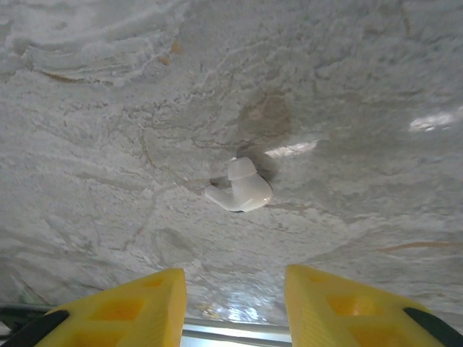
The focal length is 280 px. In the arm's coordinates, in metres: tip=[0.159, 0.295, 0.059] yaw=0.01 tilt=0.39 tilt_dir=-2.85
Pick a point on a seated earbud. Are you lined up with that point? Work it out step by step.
Seated earbud: at (253, 193)
Going straight down, the gripper lands at: (271, 202)
Offset right in the image ~ -0.006 m
Offset up in the image ~ 0.012 m
Image right, in the arm's axes = (cos(yaw), sin(yaw)) = (cos(0.01), sin(0.01)) = (1.000, 0.010)
Image up, in the arm's axes = (-sin(yaw), cos(yaw)) = (-0.010, 1.000)
Move = offset right * image right + offset up * image up = -0.006 * (1.000, 0.010) + 0.012 * (-0.010, 1.000) = (-0.006, 0.012) m
Goal = tip + move = (0.159, 0.295) + (-0.006, 0.012) = (0.153, 0.307) m
Distance to move = sqrt((-0.006)**2 + 0.012**2) = 0.013 m
Lined up (within 0.02 m)? 0.013 < 0.02, so yes
